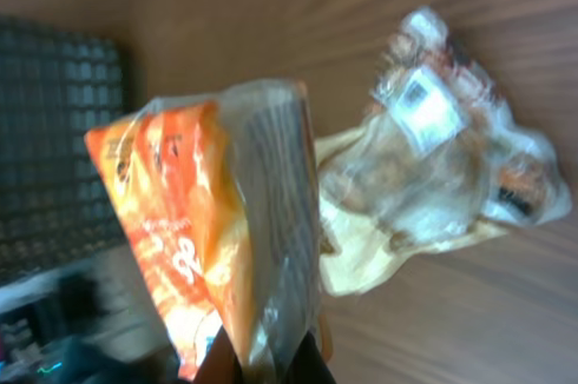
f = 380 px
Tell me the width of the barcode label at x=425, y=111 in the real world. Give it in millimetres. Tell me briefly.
38 mm, roughly.
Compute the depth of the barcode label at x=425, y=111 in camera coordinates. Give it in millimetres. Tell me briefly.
Maybe 248 mm.
